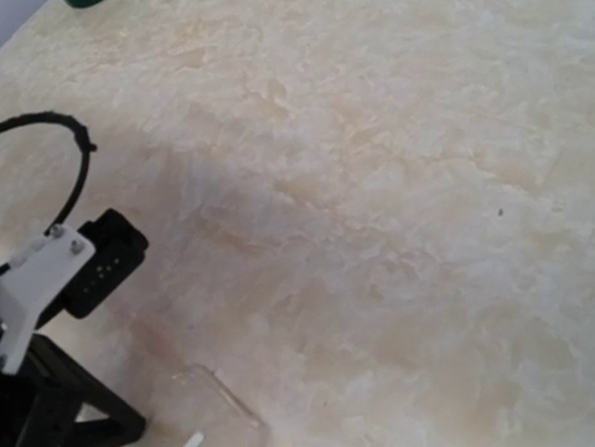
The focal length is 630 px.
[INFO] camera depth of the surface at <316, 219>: 40.6cm
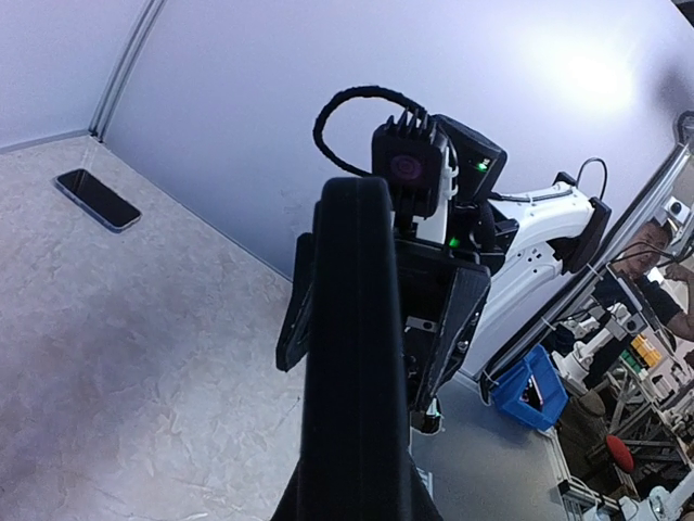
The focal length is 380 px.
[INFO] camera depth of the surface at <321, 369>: 6.1cm
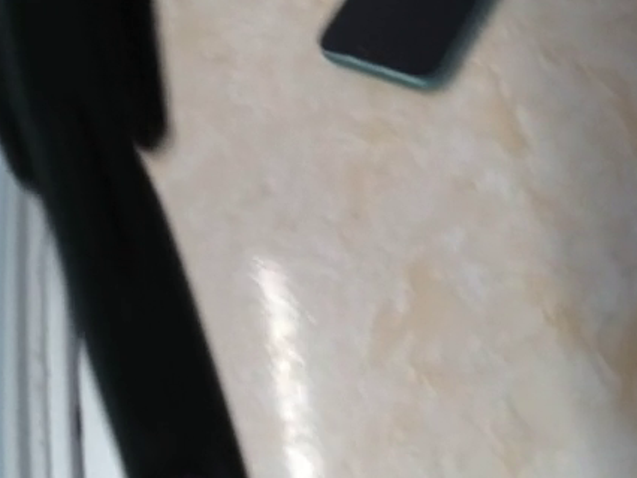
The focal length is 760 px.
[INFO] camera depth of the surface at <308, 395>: 31.5cm
